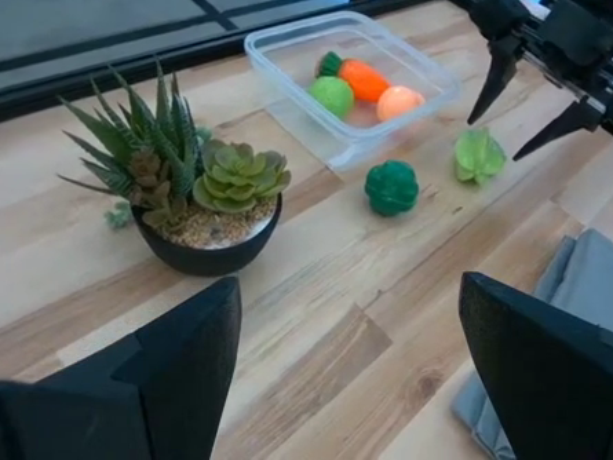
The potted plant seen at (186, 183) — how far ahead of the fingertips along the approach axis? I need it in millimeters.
173 millimeters.
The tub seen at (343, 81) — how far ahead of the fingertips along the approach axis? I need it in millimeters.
381 millimeters.
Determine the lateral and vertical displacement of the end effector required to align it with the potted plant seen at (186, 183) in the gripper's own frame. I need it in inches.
Left: 3.4 inches, down: 0.8 inches.
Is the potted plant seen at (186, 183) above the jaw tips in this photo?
Yes.
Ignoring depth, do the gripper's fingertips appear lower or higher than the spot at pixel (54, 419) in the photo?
Higher.
